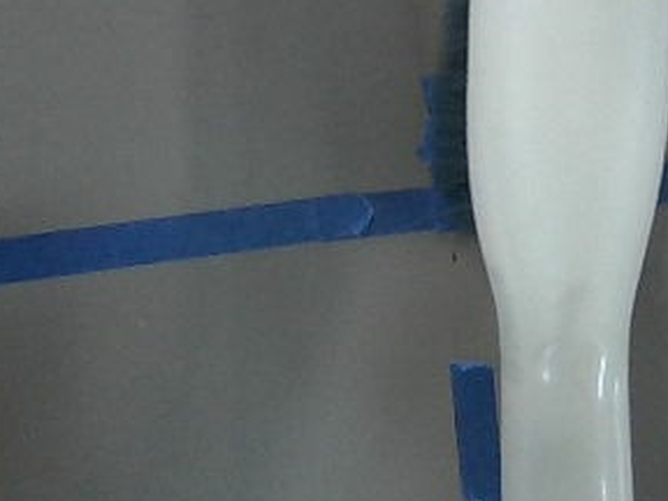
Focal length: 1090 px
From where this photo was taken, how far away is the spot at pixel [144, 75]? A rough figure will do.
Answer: 24 centimeters.
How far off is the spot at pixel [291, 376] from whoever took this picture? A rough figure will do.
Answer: 25 centimeters.
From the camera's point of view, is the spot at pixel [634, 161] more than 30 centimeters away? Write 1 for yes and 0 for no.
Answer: 0
